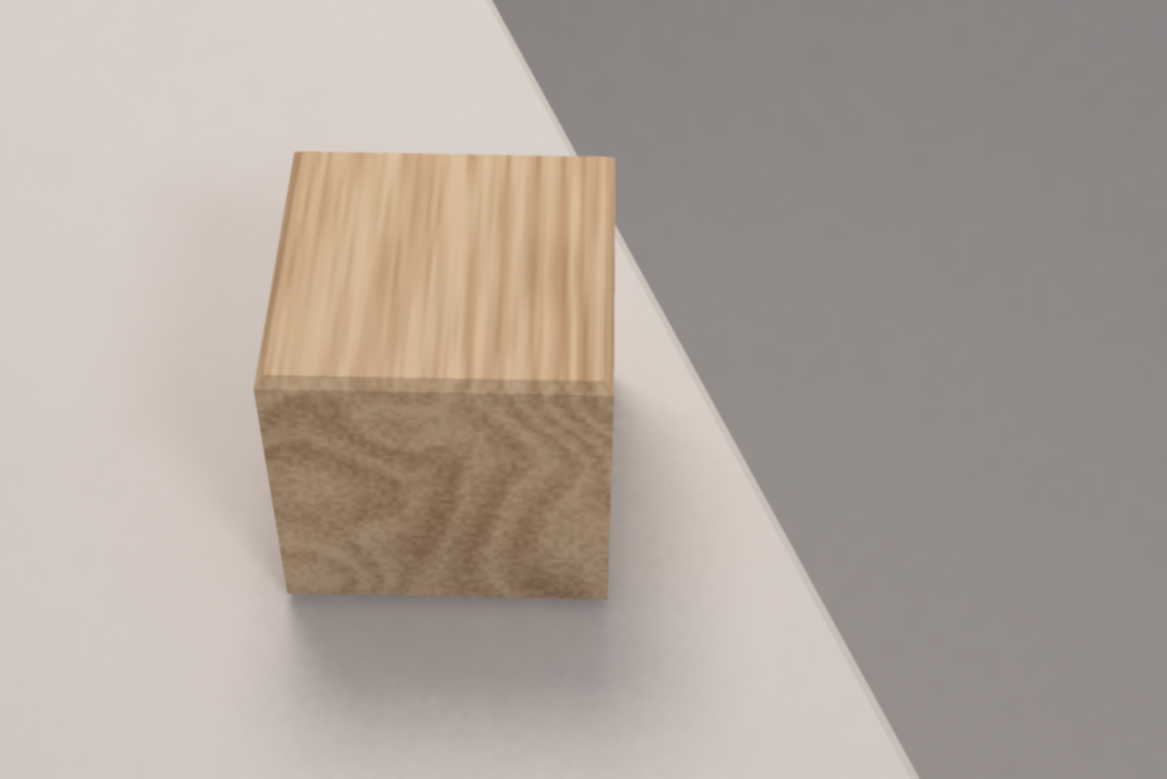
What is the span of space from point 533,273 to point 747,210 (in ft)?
4.85

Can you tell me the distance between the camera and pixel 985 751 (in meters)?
1.38

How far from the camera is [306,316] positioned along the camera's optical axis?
10.88 inches

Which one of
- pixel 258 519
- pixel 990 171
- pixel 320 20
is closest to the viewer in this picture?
pixel 258 519

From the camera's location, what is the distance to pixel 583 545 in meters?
0.29

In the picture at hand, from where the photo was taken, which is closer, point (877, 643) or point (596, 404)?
point (596, 404)

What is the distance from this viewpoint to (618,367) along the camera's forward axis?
13.27 inches

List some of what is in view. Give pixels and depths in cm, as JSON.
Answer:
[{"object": "block", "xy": [442, 375], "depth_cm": 26.9}]

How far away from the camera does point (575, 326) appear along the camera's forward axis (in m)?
0.28

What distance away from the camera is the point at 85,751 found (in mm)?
285

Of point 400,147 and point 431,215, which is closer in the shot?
point 431,215

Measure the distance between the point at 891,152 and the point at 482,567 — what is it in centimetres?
155.1

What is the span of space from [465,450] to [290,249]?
1.54 inches

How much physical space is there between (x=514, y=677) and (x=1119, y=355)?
1414mm

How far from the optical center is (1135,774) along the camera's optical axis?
4.477 ft

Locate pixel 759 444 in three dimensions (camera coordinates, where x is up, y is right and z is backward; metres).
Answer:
(-0.043, 0.138, -1.563)

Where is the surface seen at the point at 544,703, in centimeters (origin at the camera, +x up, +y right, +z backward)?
(-4.6, -0.6, -29.1)

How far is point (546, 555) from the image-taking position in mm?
295
